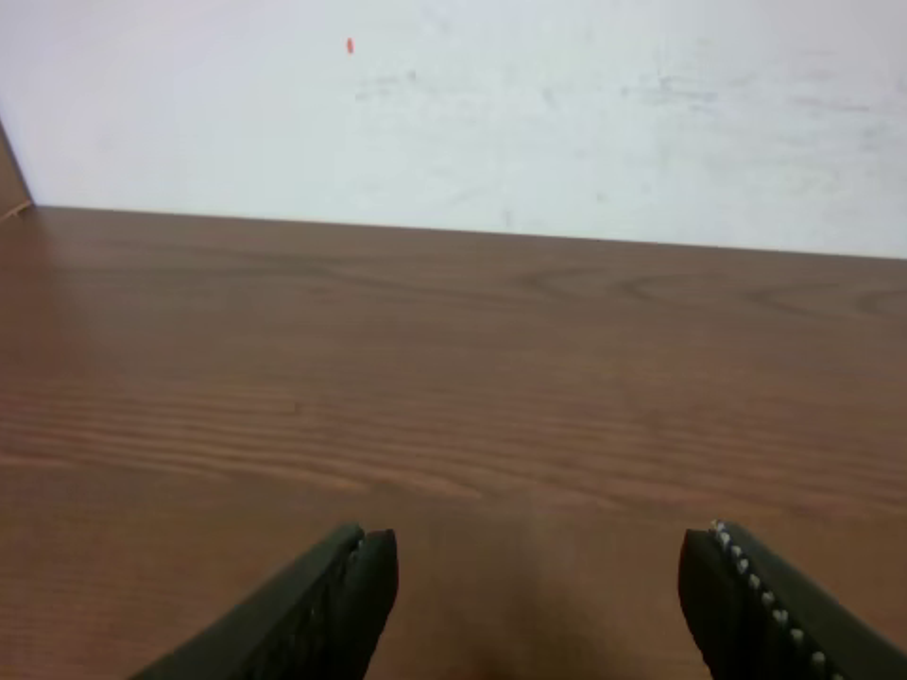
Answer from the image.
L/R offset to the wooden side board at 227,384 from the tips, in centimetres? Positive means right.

-20.5

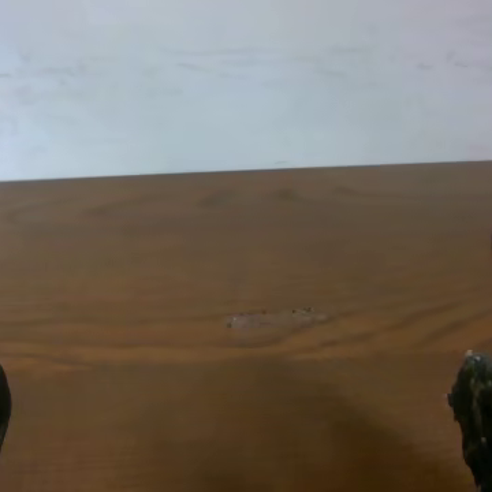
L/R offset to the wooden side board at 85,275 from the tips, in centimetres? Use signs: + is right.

-13.2

